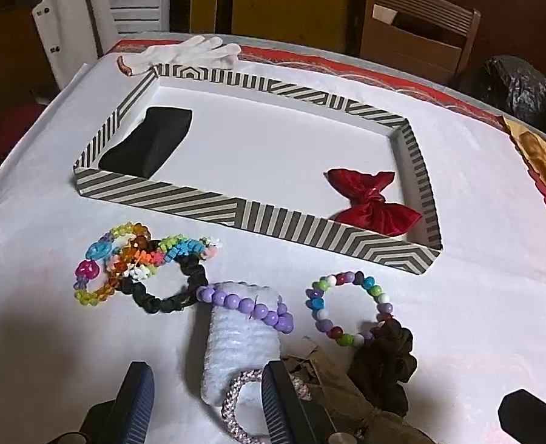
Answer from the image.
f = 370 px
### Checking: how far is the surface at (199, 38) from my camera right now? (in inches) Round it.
Approximately 23 in.

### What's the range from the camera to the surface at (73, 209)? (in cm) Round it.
It's 30 cm away.

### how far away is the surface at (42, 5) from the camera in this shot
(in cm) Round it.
Roughly 75 cm.

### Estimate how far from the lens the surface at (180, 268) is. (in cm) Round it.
The surface at (180, 268) sits about 28 cm away.

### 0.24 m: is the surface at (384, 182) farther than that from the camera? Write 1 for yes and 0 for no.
1

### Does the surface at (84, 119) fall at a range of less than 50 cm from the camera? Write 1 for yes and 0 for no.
1

